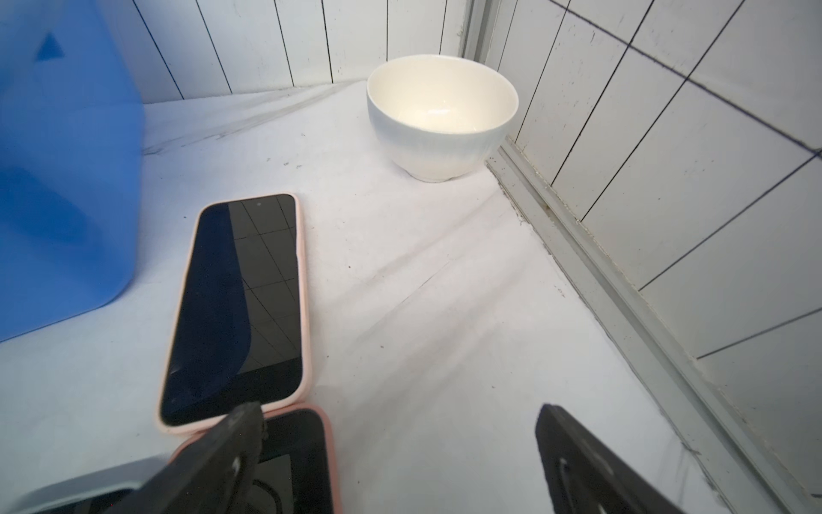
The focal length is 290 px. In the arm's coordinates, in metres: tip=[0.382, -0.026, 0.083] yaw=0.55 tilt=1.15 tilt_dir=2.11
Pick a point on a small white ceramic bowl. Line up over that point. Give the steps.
Small white ceramic bowl: at (439, 115)
Where the gripper would land: (398, 452)
Offset right in the picture ≈ 0.038 m
Offset up in the picture ≈ 0.286 m
Picture right, in the arm's axes = (cos(yaw), sin(yaw)) = (cos(0.55), sin(0.55)) = (0.853, 0.523)
Picture up, in the arm's axes = (-sin(yaw), cos(yaw)) = (-0.523, 0.853)
Move = offset right × picture right + offset up × picture up = 0.038 × (0.853, 0.523) + 0.286 × (-0.523, 0.853) = (-0.117, 0.264) m
Target = tip + move = (0.382, -0.026) + (-0.117, 0.264) = (0.265, 0.238) m
Length of the move = √((-0.117)² + 0.264²) = 0.289 m
Lined up before the move (within 0.02 m)? 0.289 ≥ 0.02, so no
